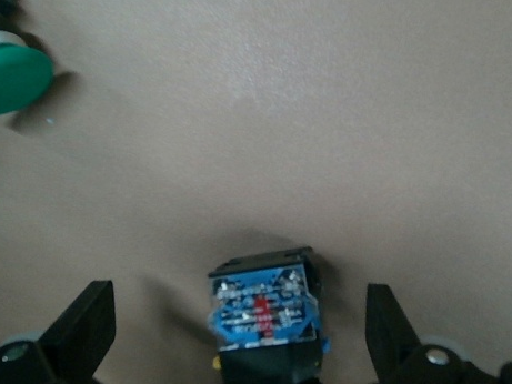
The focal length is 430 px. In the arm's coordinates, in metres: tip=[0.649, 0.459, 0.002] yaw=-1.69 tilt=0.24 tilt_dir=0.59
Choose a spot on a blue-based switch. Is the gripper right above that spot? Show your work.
Blue-based switch: pixel (260, 317)
Going straight down, the gripper lands at: (244, 293)
Error right in the image: about 0.011 m
Error up in the image: about 0.000 m
Image right, in the arm's axes = (cos(yaw), sin(yaw)) = (cos(-1.69), sin(-1.69)) = (-0.119, -0.993)
Image up, in the arm's axes = (-sin(yaw), cos(yaw)) = (0.993, -0.119)
Move = error right * image right + error up * image up = 0.011 * (-0.119, -0.993) + 0.000 * (0.993, -0.119) = (-0.001, -0.011) m
New position = tip + move = (0.649, 0.459) + (-0.001, -0.011) = (0.648, 0.448) m
Length of the move = sqrt((-0.001)^2 + (-0.011)^2) = 0.011 m
Lined up (within 0.02 m)? 0.011 < 0.02, so yes
